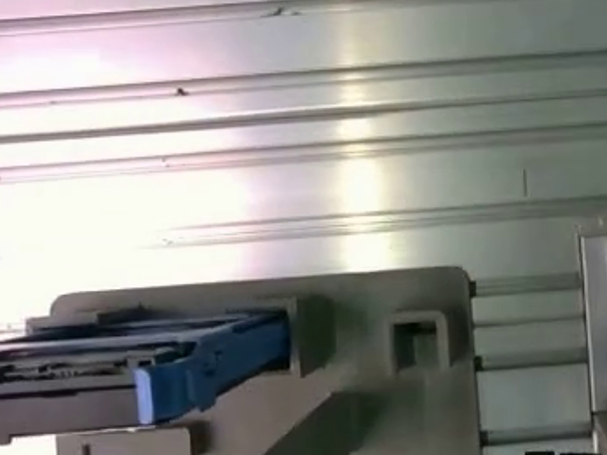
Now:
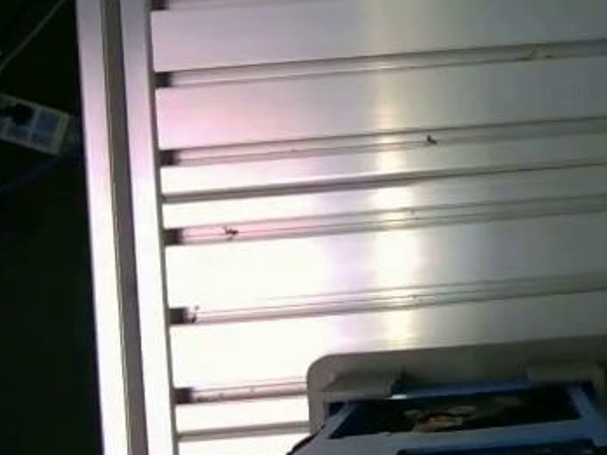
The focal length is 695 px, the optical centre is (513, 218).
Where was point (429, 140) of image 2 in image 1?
[180, 91]
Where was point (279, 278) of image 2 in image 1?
[37, 218]
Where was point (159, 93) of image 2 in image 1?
out of view
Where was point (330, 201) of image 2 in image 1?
[85, 147]
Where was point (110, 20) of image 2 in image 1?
out of view
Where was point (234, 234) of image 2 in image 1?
out of view
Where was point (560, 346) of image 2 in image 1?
[294, 283]
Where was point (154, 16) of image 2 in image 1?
out of view
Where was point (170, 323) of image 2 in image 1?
out of view
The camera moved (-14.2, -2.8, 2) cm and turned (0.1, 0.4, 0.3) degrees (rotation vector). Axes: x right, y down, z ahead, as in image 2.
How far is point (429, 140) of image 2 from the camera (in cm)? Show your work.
Match in image 1: (180, 91)
Lens distortion: small
With the camera's turn undone = (180, 91) rotated by (-0.1, -0.4, -0.3) degrees = (173, 94)
Disparity in x = 173 - 429 = -256 px
Pixels from centre = 173 - 513 = -340 px
Depth = (focal length × move right - pixels from centre × move ahead) / disparity = (695 × (-14.2) - (-340) × 2) / (-256) = (-9869 - (-680)) / (-256) = -9189 / (-256) = 35.9 cm
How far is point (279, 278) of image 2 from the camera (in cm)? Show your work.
Match in image 1: (37, 218)
Lens distortion: too large to triangulate
Estimated depth ≈ 34.8 cm
